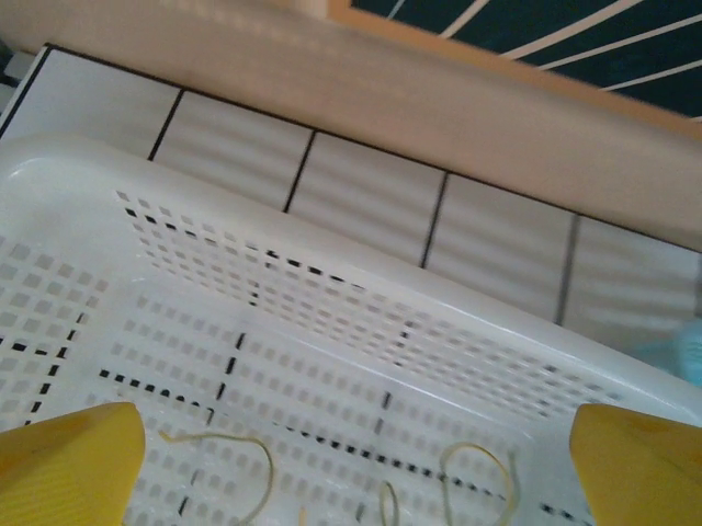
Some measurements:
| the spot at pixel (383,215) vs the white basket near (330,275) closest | the white basket near (330,275) |
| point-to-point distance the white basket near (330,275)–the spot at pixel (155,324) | 135 mm |
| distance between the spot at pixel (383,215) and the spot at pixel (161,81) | 185 mm |
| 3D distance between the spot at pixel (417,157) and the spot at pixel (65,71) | 256 mm |
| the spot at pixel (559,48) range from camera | 192 mm |
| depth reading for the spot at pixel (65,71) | 304 mm |
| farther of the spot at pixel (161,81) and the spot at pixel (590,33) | the spot at pixel (161,81) |
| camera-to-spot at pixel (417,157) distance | 304 mm |
